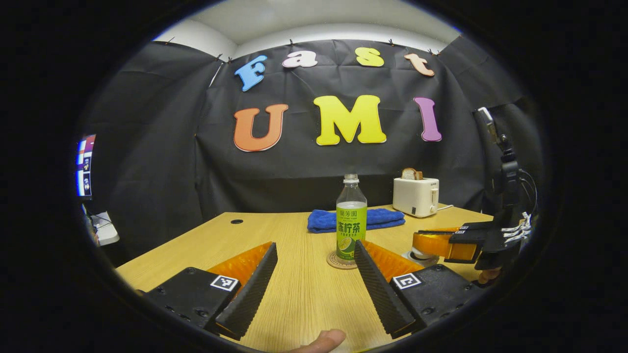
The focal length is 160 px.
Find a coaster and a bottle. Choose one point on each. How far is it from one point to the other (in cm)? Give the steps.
Coaster: pixel (332, 260), depth ≈ 28.4 cm
Bottle: pixel (352, 200), depth ≈ 26.9 cm
Gap across the image ≈ 15.2 cm
Depth gap = 28.4 - 26.9 = 1.5 cm
Straight-line distance = √(gap across the image² + depth gap²) = √(15.2² + 1.5²) = 15.3 cm
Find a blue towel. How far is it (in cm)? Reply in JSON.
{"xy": [382, 218], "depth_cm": 45.7}
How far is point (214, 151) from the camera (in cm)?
69.3
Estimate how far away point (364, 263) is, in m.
0.107
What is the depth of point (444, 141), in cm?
62.1
